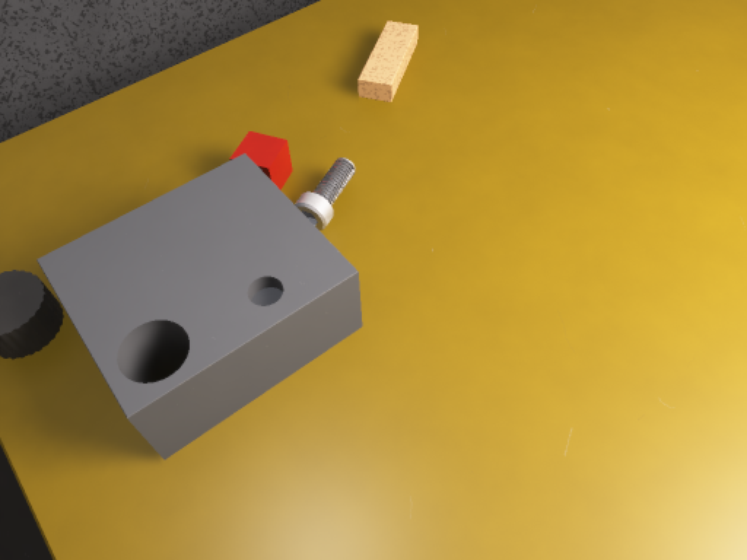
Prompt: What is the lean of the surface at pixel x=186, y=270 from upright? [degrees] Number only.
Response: 90

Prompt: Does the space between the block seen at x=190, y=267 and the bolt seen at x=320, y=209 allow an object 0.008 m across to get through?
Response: yes

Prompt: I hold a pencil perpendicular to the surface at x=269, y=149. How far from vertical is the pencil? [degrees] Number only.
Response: 1

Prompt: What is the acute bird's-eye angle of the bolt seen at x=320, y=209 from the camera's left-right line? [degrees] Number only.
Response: 64

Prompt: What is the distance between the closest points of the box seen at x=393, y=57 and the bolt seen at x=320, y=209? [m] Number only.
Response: 0.109

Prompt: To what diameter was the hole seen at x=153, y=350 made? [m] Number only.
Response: 0.043

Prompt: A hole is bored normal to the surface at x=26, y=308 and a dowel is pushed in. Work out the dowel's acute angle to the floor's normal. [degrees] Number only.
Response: 1

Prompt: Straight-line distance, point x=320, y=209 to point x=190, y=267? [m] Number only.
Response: 0.124

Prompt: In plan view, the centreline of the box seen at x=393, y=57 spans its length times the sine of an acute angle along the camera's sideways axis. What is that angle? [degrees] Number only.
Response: 19

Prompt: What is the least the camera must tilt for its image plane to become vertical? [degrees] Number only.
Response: 55

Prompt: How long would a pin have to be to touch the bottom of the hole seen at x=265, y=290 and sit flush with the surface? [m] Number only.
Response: 0.013

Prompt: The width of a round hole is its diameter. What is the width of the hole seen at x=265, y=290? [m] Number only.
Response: 0.023

